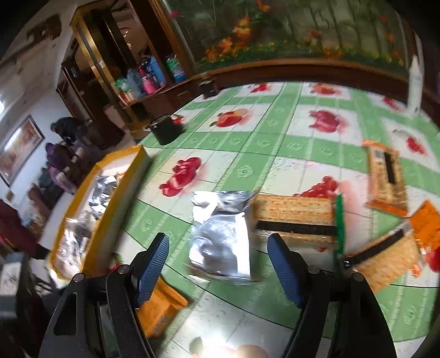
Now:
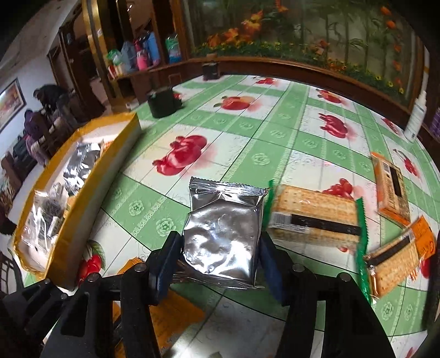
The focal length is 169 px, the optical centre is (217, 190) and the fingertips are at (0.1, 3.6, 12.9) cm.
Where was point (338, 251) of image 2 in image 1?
[315, 251]
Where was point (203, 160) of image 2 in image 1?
[197, 180]
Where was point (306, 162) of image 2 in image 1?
[288, 166]
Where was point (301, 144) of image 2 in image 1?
[285, 149]
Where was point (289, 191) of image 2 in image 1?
[260, 199]
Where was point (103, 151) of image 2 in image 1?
[119, 180]
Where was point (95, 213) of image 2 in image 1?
[117, 232]
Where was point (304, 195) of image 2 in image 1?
[274, 201]
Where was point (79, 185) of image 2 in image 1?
[102, 211]
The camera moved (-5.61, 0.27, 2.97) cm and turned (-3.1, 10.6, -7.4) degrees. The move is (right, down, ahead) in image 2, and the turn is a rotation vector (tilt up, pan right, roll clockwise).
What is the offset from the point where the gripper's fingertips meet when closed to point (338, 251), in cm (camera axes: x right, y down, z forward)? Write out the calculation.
Same point in image 1: (315, 251)
Lens distortion: too large to triangulate
Estimated depth ≈ 12.2 cm
Right of the camera ≈ 11.5 cm
Down from the camera ≈ 5.8 cm
Offset = (right, down, depth) - fingertips = (11.5, 5.8, 12.2) - (0.1, 3.6, 12.9) = (11.4, 2.2, -0.7) cm
Between the fingers? no
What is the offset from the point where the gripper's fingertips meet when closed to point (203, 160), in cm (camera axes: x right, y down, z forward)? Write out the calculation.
Same point in image 1: (197, 180)
Lens distortion: small
Corrected for the turn = (197, 180) rotated by (3.1, -10.6, 7.4) degrees = (166, 166)
Parallax in x = 166 - 203 = -37 px
Pixels from centre = 166 - 217 = -51 px
Depth = (focal length × move right - pixels from centre × move ahead) / parallax = (169 × (-5.61) - (-51) × 2.97) / (-37) = (-948.09 - (-151.47)) / (-37) = -796.62 / (-37) = 21.5 cm
Right of the camera = (x - centre x) × depth / focal length = (203 - 217) × 21.5 / 169 = -1.8 cm
Down from the camera = (y - centre y) × depth / focal length = (160 - 190) × 21.5 / 169 = -3.8 cm
Offset = (right, down, depth) - fingertips = (-1.8, -3.8, 21.5) - (0.1, 3.6, 12.9) = (-1.9, -7.4, 8.6) cm
Between the fingers? no
